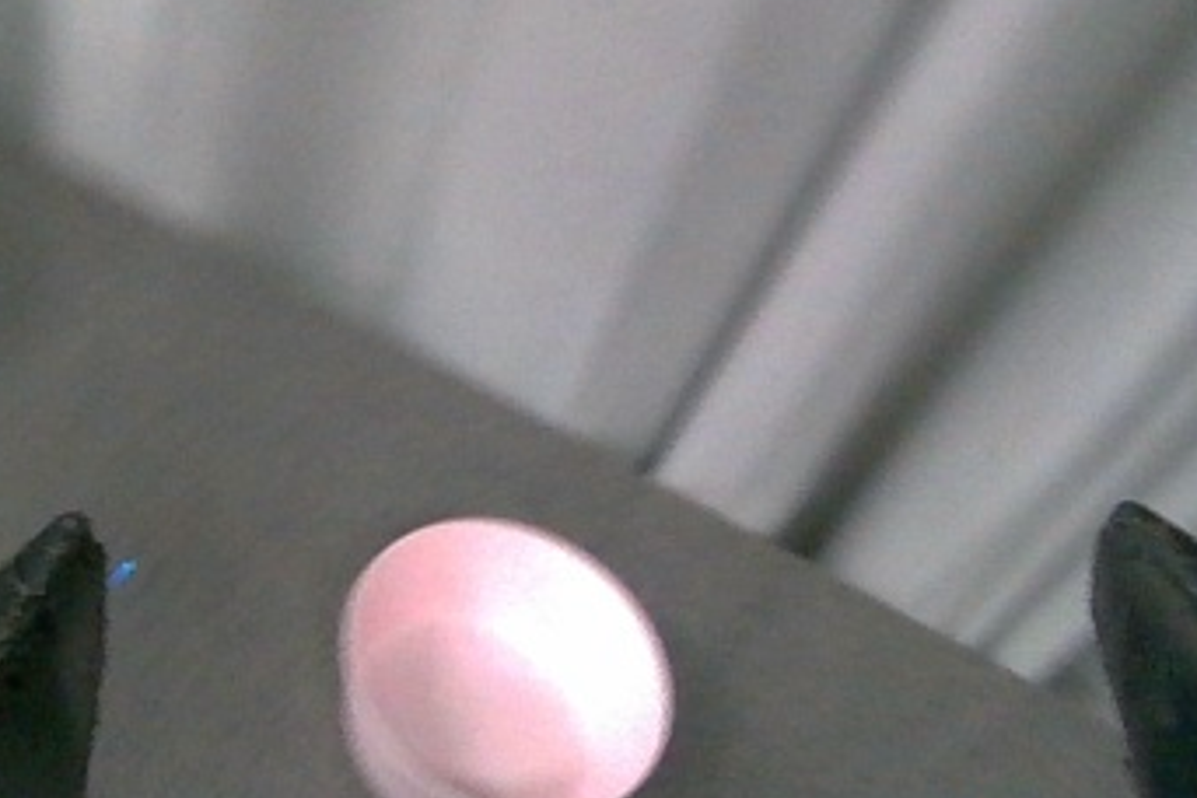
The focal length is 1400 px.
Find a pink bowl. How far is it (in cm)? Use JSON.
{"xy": [505, 680], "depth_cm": 52.5}
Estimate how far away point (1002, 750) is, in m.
0.579
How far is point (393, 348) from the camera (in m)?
0.639
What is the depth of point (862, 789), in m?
0.541
